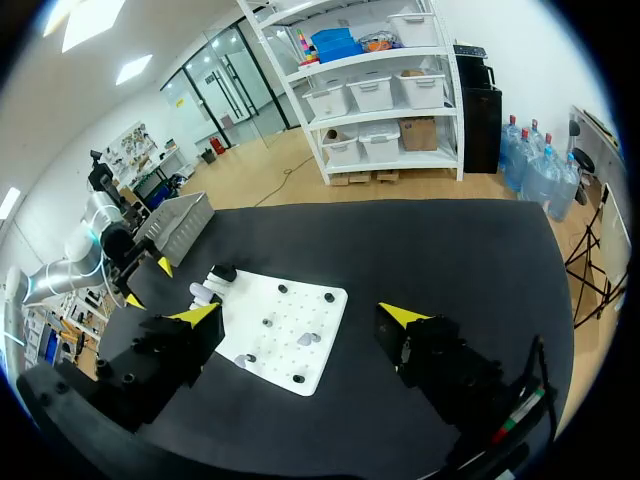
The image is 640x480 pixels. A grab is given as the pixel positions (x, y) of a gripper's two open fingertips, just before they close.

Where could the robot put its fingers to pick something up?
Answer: [[299, 390], [301, 368]]

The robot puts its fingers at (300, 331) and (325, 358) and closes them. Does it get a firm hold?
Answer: Yes

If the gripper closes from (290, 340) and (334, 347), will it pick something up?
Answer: Yes

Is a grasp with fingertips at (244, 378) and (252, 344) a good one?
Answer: Yes

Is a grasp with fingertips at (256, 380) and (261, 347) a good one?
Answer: No

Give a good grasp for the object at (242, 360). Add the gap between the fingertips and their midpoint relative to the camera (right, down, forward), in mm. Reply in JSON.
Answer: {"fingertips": [[245, 377], [252, 345]], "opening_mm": 51, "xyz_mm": [-83, 182, 252]}

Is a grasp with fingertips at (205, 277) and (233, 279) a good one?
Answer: No

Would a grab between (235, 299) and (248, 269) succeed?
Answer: No

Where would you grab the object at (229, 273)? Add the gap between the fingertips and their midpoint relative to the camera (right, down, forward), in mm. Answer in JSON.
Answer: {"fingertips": [[219, 290], [233, 262]], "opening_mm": 65, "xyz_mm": [-158, 83, 388]}

